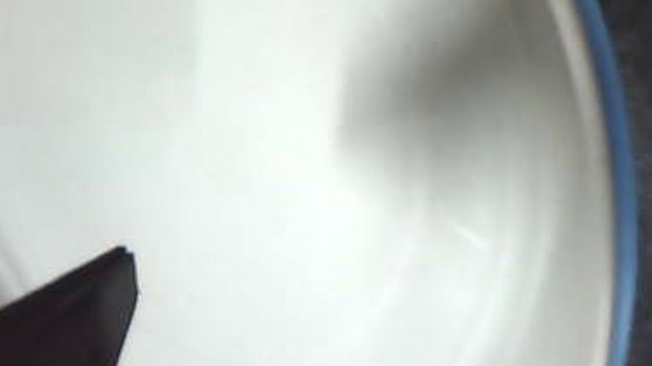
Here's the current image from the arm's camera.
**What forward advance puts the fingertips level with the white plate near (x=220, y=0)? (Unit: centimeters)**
roughly 5.5 centimeters

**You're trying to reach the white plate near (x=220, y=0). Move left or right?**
left

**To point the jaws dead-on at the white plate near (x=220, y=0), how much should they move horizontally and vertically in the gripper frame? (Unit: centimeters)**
4.4 centimeters to the left, then 2.9 centimeters up

